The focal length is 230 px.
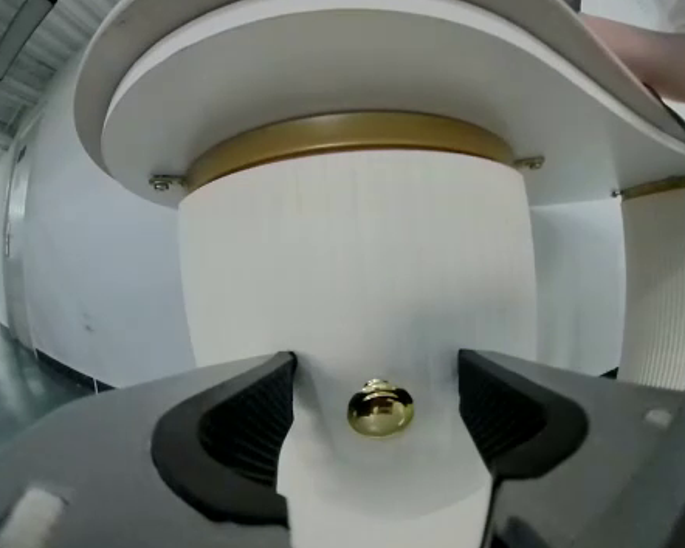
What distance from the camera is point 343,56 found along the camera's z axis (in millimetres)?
70

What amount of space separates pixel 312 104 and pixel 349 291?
9.7 centimetres

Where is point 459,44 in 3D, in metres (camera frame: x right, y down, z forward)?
(0.042, -0.088, 0.056)

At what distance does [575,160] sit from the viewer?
0.156 m

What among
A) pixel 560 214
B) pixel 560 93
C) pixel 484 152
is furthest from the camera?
pixel 560 214

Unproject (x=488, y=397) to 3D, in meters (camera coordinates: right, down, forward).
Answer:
(0.048, 0.044, 0.067)

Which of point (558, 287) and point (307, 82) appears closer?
point (307, 82)

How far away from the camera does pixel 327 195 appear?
0.333 ft

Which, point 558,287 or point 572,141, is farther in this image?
point 558,287

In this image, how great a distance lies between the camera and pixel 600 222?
1.623ft

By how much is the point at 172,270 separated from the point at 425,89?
889 millimetres

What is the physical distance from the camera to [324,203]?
0.102 m

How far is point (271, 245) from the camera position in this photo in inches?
4.33

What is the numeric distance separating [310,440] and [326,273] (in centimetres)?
9.1

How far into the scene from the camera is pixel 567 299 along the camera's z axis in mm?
564

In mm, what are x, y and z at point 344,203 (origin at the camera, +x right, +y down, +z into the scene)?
(1, -31, 101)

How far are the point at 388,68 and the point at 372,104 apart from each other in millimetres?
27

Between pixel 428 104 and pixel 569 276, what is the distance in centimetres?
83.3

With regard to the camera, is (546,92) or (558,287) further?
(558,287)

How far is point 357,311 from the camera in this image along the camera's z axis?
4.12 inches

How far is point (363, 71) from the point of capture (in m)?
0.079

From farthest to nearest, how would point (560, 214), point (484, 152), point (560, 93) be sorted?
point (560, 214) → point (484, 152) → point (560, 93)

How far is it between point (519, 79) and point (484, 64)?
0.025 m
